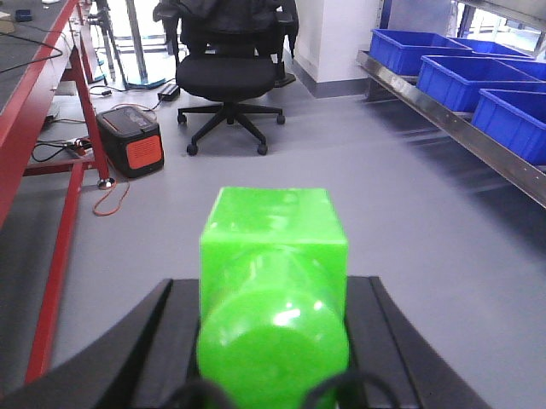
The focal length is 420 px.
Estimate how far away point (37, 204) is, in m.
1.90
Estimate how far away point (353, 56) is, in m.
2.71
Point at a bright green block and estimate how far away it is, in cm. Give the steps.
Position in the image: (273, 256)
Edge pixels: (200, 297), (345, 297)
Span in pixels = 345 - 200 = 145 px
Actual span ≈ 3.3 cm
Distance = focal length · actual span / span in pixels = 420 · 3.3 / 145 = 9.6 cm
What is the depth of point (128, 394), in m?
0.08
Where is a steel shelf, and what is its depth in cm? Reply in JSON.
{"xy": [461, 128], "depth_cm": 182.9}
